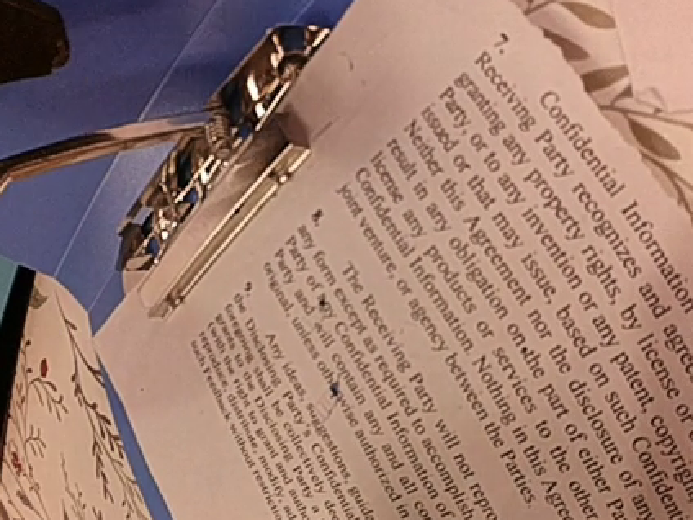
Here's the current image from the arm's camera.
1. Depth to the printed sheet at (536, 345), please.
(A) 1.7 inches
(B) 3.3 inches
(B) 3.3 inches
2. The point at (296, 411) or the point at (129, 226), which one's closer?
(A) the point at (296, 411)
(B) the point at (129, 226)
(A) the point at (296, 411)
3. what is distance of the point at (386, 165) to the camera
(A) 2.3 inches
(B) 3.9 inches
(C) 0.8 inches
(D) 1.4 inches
(B) 3.9 inches
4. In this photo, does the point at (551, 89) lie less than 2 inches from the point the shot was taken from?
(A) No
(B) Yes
(A) No
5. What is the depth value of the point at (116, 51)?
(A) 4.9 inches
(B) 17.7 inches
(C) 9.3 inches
(A) 4.9 inches
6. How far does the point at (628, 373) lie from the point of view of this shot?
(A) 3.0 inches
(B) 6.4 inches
(A) 3.0 inches
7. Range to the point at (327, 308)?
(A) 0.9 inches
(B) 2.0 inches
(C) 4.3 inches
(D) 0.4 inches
(C) 4.3 inches
